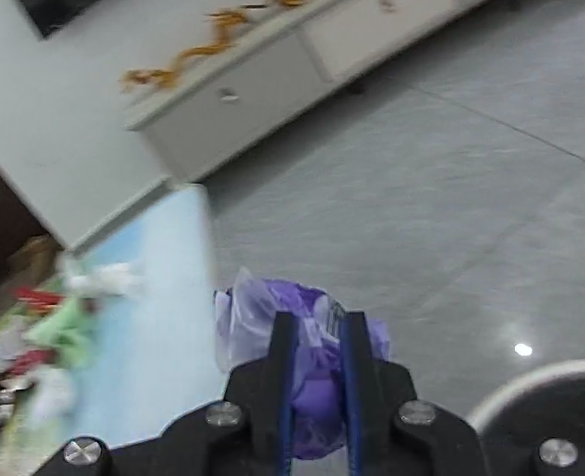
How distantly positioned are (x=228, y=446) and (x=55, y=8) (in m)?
1.650

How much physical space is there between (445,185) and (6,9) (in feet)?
5.162

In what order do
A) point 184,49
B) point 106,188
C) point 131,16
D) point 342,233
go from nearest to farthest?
point 342,233 < point 131,16 < point 184,49 < point 106,188

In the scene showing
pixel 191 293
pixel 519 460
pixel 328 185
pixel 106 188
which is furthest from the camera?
pixel 106 188

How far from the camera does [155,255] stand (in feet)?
1.598

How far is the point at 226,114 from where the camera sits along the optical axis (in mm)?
1431

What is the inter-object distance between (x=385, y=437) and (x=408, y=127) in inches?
52.53

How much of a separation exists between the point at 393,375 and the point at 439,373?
2.267ft

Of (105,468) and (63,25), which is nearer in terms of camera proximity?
(105,468)

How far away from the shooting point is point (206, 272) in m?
0.414

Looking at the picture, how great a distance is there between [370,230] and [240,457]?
1.016m

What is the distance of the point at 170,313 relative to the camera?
393mm

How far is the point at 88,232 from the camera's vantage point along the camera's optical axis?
5.882 feet

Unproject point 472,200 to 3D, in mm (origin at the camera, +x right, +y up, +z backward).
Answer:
(397, 79, -961)

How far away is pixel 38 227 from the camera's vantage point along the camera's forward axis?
2267 mm

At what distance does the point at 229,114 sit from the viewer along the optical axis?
1.438 m

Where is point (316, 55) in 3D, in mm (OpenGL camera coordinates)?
(73, 601, -1431)

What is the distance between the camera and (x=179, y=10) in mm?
1467

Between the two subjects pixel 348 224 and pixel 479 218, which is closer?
pixel 479 218

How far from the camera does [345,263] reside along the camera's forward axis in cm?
104.2

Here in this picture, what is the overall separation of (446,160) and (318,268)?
426mm

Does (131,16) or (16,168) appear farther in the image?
(16,168)

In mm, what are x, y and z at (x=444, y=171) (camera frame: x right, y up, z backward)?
(376, 161, -1087)
